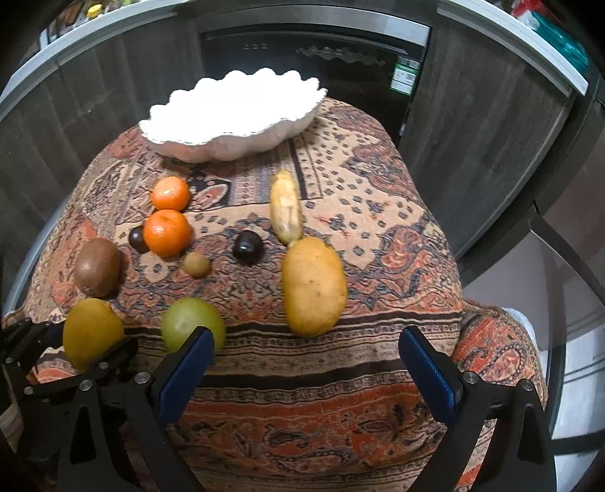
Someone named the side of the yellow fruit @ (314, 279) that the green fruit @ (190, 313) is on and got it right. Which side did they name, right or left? left
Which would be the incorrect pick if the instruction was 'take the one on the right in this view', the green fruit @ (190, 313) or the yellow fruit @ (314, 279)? the green fruit
